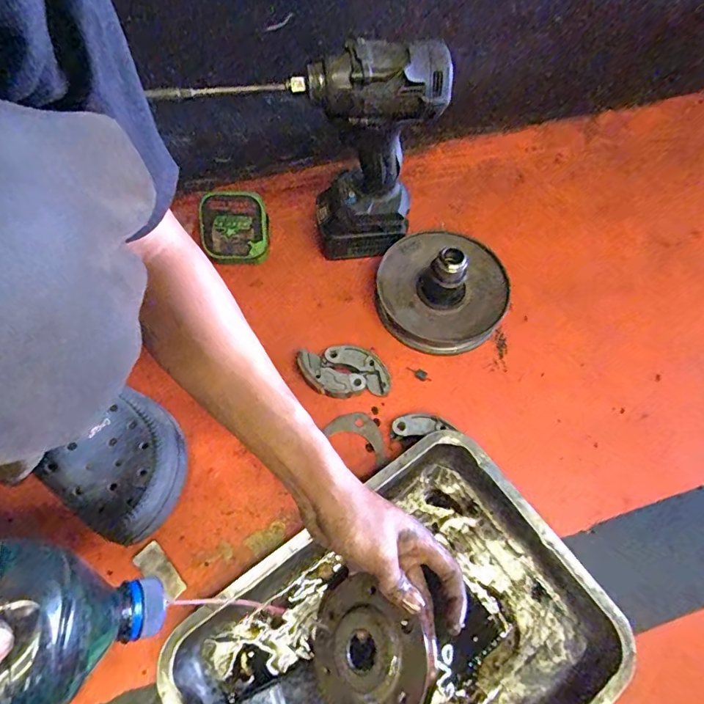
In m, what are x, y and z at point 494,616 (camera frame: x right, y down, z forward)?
(0.134, 0.249, 0.428)

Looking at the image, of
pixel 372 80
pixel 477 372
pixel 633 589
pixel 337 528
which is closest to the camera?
pixel 337 528

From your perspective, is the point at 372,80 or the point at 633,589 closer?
the point at 372,80

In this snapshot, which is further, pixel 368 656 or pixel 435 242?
pixel 435 242

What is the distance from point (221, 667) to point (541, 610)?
0.975ft

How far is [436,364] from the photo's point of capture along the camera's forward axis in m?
0.549

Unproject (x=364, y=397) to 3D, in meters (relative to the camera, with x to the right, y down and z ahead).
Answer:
(0.015, 0.052, 0.524)

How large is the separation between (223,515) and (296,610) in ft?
0.385

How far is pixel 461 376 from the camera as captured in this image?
0.548 meters

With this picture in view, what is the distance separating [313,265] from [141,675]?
1.567 feet

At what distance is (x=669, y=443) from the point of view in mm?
516

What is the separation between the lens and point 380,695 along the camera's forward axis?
33.9 cm

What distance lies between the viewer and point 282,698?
385 millimetres

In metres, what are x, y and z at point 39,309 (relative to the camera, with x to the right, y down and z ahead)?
(-0.086, -0.012, 0.126)

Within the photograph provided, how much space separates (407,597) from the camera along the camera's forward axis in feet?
1.154

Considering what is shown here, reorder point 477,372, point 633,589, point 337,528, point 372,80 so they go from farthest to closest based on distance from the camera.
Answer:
point 477,372 → point 633,589 → point 372,80 → point 337,528

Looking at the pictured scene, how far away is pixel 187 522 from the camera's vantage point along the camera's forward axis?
46.4 cm

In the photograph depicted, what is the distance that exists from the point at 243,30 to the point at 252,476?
18.52 inches

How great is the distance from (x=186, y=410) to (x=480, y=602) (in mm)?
365

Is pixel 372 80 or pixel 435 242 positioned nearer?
pixel 372 80

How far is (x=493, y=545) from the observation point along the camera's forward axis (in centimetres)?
45.4

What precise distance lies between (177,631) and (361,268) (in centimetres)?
43.7

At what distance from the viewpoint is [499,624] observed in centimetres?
42.5
